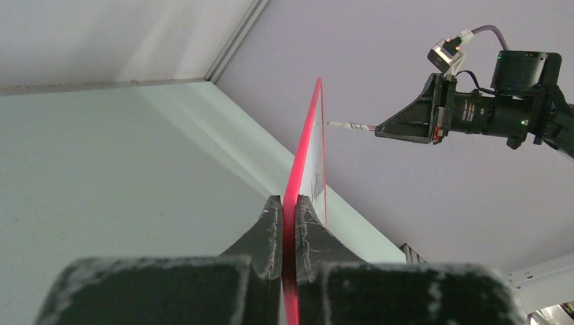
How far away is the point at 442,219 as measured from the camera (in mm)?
816

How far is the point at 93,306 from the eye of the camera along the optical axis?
0.107 ft

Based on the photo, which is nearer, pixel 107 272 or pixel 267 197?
pixel 107 272

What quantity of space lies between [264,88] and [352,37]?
263 mm

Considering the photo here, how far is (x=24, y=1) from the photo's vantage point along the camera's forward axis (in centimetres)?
36.4

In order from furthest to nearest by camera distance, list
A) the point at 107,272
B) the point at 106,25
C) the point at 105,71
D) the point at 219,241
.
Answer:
1. the point at 105,71
2. the point at 106,25
3. the point at 219,241
4. the point at 107,272

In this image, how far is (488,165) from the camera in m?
0.754

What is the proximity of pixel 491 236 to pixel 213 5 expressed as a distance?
34.29 inches

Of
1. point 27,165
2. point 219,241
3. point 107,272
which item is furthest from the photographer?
point 219,241

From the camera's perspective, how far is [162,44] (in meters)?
0.622

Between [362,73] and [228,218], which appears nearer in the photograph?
[228,218]

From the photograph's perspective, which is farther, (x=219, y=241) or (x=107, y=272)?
(x=219, y=241)

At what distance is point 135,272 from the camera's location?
3.5cm

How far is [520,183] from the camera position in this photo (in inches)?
29.18

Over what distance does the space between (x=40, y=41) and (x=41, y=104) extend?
0.267 ft

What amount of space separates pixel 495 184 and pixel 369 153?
0.316m

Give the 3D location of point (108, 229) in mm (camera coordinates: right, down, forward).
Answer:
(-196, 74, 346)

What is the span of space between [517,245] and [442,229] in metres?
0.183

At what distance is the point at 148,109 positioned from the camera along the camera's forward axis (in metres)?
0.568

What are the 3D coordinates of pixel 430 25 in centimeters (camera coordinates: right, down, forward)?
(33.4, -31.7, 71.4)

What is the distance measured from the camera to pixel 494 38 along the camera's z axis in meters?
0.679

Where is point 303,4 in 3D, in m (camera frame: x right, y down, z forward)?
(0.041, -0.394, 0.779)

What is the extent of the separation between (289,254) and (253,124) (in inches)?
28.90
